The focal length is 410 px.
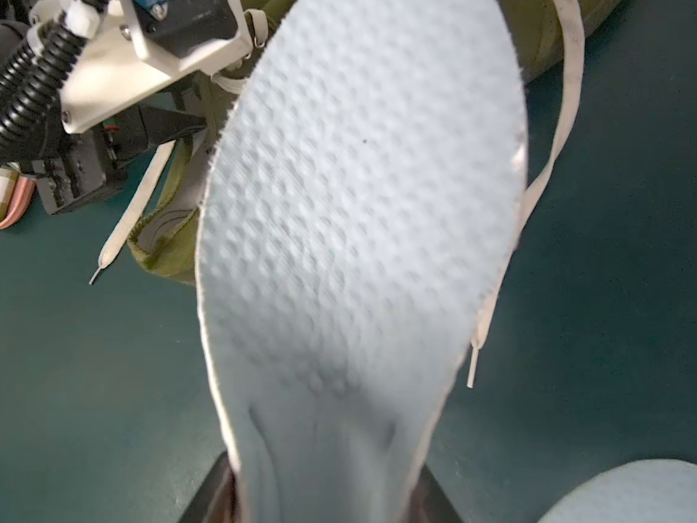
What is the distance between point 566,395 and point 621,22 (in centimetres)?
21.2

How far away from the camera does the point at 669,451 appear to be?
217 millimetres

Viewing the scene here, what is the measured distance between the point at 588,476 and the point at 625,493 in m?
0.015

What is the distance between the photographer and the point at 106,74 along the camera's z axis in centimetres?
17.7

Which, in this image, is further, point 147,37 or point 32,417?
point 32,417

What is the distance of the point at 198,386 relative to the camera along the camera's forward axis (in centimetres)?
29.0

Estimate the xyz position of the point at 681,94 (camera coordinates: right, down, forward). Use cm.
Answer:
(18.5, -8.8, 24.9)

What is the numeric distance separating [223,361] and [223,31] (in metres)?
0.152

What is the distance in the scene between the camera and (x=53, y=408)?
32.2 centimetres

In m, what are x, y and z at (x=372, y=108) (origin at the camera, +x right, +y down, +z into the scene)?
(0.004, -0.027, 0.077)

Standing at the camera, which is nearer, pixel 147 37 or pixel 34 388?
pixel 147 37

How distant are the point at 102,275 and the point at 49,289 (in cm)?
6.5

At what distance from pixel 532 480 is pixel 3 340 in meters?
0.443

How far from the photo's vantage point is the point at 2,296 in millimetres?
369

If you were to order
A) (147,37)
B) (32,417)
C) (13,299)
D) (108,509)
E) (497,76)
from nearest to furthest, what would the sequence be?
1. (497,76)
2. (147,37)
3. (108,509)
4. (32,417)
5. (13,299)

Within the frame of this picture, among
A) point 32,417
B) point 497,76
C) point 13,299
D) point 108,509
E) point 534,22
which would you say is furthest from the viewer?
point 13,299

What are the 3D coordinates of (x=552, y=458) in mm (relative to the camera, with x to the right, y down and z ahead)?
(104, 95, 228)

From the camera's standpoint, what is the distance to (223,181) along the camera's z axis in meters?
0.077

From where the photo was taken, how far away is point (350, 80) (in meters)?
0.077

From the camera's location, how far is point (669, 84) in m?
0.252

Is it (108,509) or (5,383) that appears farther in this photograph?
(5,383)

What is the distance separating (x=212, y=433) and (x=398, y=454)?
0.239 m

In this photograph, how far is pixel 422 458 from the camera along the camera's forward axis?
8.0cm
